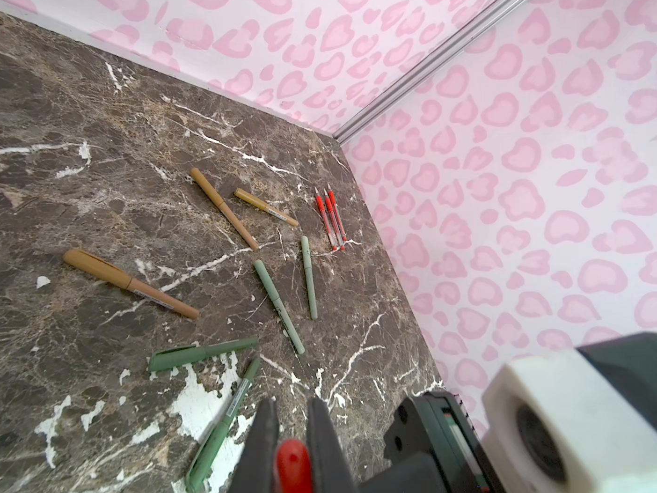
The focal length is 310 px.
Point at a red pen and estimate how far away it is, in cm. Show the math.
Location: (315, 188)
Opposite edges: (315, 188), (335, 250)
Size in the image = √((335 − 315)² + (250 − 188)²) = 65 px
Actual size ≈ 13.0 cm
Distance = focal length × actual size ÷ size in the image = 310 × 13.0 ÷ 65 = 62.0 cm
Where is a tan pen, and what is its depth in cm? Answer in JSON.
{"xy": [78, 257], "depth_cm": 28.2}
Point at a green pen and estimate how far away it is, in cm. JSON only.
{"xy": [200, 467], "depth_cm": 28.5}
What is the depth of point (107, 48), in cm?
42.6
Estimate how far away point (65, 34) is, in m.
0.39
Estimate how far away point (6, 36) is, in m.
0.33
